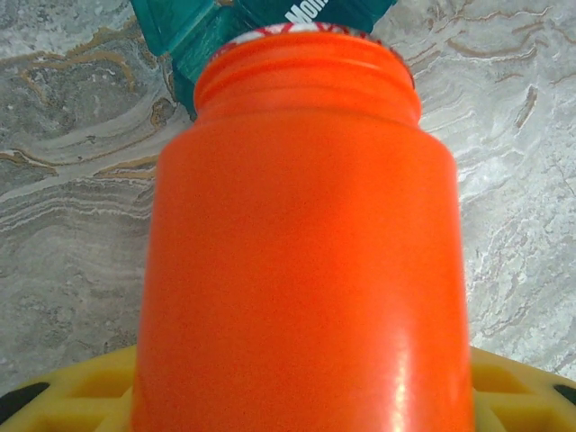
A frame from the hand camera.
Operator: Tell me how far into the scene the orange bottle at (306,252) sits, measured from the camera. Report lengths in centimeters. Leave out the unit.
Robot: 5.1
Operator: Tell me how far into the scene pixel (396,95) sits, measured from the camera. Report lengths in centimeters. Leave out the unit.
Robot: 6.5
Operator: Tell me how far into the scene the containers at (194,31) sits, measured from the camera. Report lengths in centimeters. Leave out the unit.
Robot: 9.3
